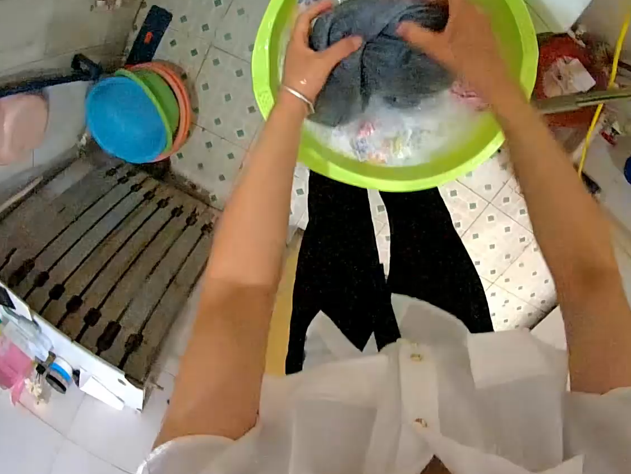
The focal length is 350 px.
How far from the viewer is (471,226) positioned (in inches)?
50.44

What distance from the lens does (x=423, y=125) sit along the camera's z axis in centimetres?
57.8

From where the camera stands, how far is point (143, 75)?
0.948 m

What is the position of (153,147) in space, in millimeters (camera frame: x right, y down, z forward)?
(-557, -296, 1052)

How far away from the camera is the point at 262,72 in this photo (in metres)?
0.510

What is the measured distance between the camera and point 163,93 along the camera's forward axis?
3.270ft

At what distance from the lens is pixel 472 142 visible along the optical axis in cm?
58.7

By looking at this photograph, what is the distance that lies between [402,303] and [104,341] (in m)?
0.658

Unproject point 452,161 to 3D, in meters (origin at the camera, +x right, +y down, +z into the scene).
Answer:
(0.258, -0.145, 0.606)

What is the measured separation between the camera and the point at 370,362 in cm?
25.9

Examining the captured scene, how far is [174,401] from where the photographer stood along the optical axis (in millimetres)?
234

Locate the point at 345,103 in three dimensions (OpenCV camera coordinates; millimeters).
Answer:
(41, -196, 479)

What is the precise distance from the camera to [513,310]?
4.903ft
